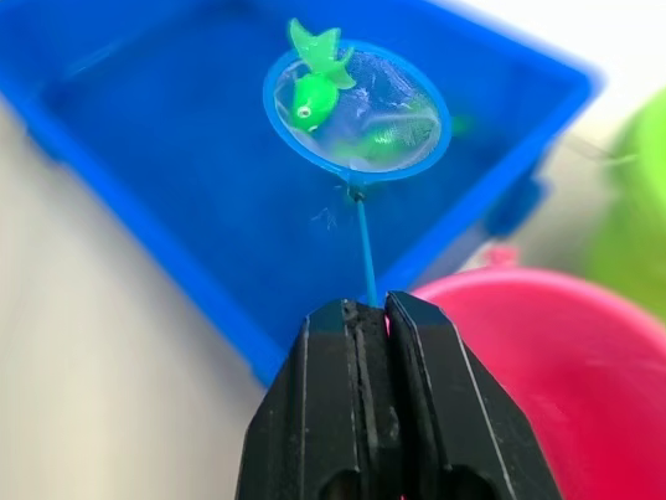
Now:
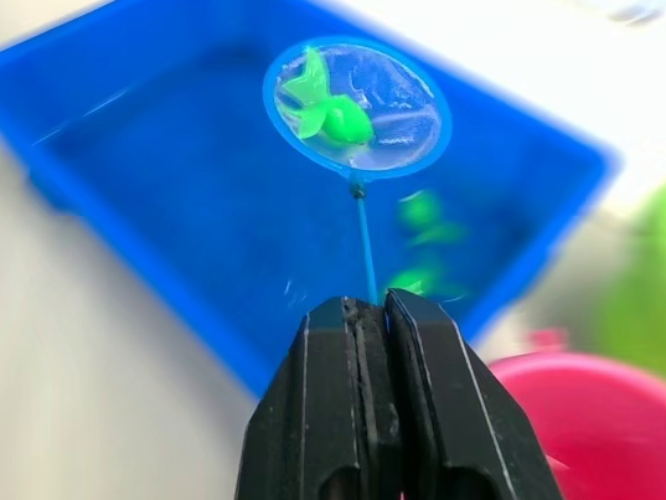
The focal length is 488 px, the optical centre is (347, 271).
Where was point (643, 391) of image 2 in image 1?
[604, 309]
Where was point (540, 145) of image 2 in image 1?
[522, 72]
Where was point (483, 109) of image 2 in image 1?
[463, 38]
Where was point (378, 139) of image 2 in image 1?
moved
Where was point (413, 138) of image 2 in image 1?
moved
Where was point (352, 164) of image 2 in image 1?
moved
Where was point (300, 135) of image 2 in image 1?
moved
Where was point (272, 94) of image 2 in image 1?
moved
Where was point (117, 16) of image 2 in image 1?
out of view
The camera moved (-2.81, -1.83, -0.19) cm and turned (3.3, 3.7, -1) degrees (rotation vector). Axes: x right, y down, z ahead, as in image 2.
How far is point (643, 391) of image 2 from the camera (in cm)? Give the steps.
Same point in image 1: (604, 309)
Lens distortion: small
Corrected for the turn = (604, 309) rotated by (-3.3, -3.7, 1) degrees = (566, 340)
Shift in x = 566 - 643 = -77 px
Pixels from centre = 566 - 347 = 219 px
Depth = (focal length * move right - pixels from centre * move ahead) / shift = (488 * (-2.81) - 219 * (-0.19)) / (-77) = (-1371.28 - (-41.61)) / (-77) = -1329.67 / (-77) = 17.3 cm
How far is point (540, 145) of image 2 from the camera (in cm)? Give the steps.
Same point in image 1: (522, 72)
Lens distortion: small
Corrected for the turn = (522, 72) rotated by (-3.3, -3.7, 1) degrees = (487, 110)
Shift in x = 487 - 540 = -53 px
Pixels from centre = 487 - 347 = 140 px
Depth = (focal length * move right - pixels from centre * move ahead) / shift = (488 * (-2.81) - 140 * (-0.19)) / (-53) = (-1371.28 - (-26.6)) / (-53) = -1344.68 / (-53) = 25.4 cm
